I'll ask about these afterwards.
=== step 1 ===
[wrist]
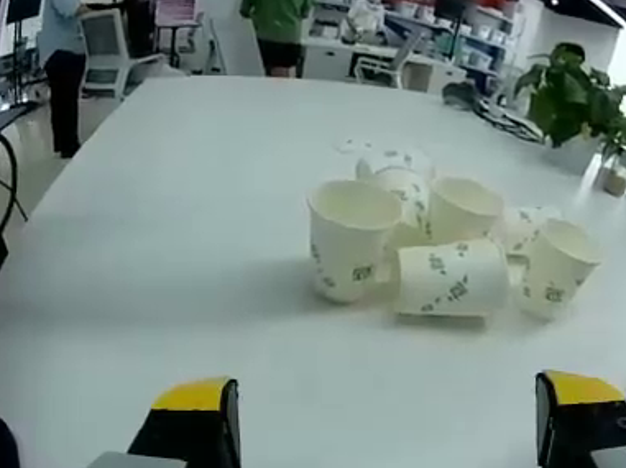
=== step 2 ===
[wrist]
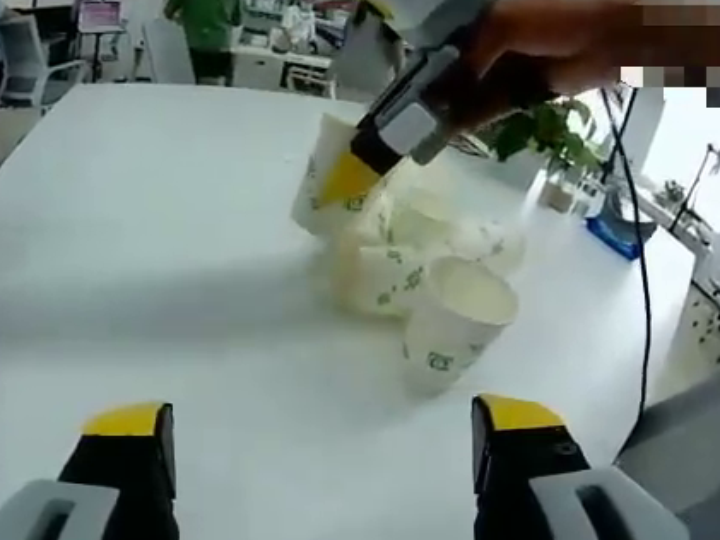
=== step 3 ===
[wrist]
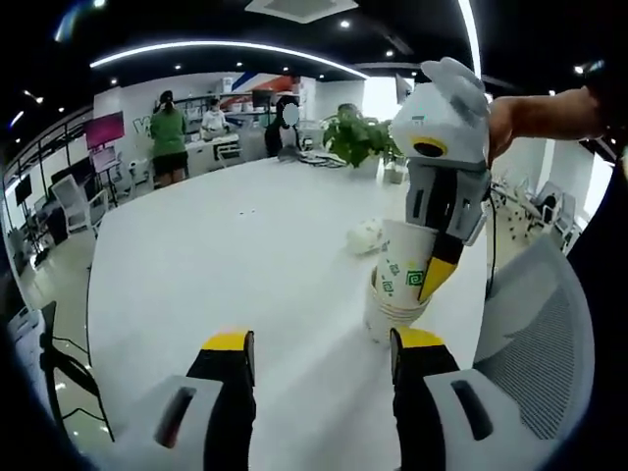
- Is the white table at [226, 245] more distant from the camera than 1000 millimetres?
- No.
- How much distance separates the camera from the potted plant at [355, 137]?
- 757 millimetres.
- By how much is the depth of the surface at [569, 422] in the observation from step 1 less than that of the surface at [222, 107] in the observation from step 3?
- 4043 millimetres.
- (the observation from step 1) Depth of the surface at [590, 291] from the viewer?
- 312 millimetres.
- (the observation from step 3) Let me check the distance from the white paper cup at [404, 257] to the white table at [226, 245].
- 373 millimetres.
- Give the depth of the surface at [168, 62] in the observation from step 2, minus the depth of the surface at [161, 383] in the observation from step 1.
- 808 millimetres.
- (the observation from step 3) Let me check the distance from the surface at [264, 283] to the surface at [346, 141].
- 710 millimetres.
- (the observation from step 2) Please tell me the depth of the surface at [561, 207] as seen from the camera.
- 819 millimetres.
